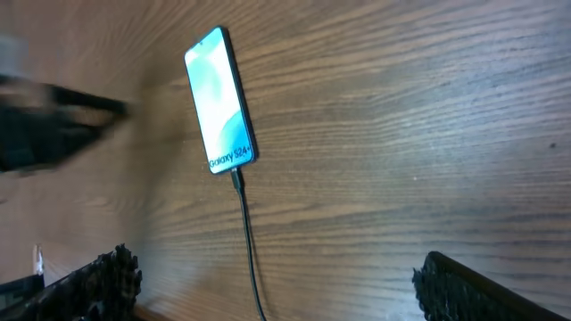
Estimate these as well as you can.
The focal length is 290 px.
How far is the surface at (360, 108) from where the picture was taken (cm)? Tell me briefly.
In camera coordinates, the surface at (360, 108) has a depth of 24.2 cm.
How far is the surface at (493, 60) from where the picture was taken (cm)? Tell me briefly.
In camera coordinates, the surface at (493, 60) has a depth of 18.8 cm.
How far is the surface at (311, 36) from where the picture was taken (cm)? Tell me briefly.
In camera coordinates, the surface at (311, 36) has a depth of 26.4 cm.
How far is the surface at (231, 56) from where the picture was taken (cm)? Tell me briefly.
In camera coordinates, the surface at (231, 56) has a depth of 31.8 cm.
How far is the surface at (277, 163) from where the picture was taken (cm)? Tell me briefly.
In camera coordinates, the surface at (277, 163) has a depth of 29.7 cm.
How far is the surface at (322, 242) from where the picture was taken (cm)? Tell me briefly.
In camera coordinates, the surface at (322, 242) has a depth of 27.2 cm.
